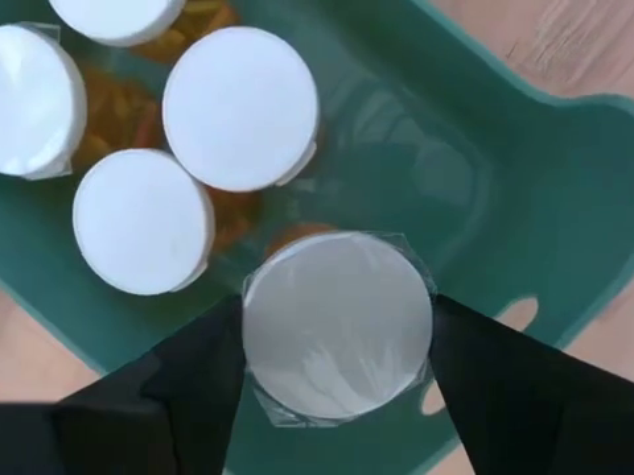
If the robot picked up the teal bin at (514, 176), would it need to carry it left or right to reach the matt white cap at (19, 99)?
Left
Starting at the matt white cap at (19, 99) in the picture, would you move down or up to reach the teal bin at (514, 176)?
Down
